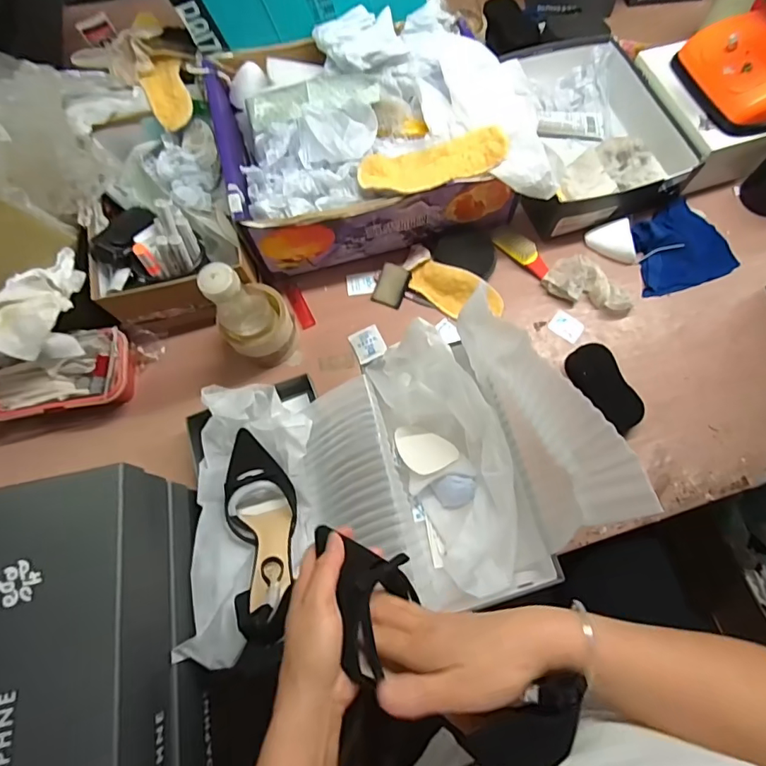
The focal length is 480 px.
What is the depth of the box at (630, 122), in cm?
78.5
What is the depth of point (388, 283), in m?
0.714
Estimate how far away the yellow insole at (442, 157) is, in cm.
63.3
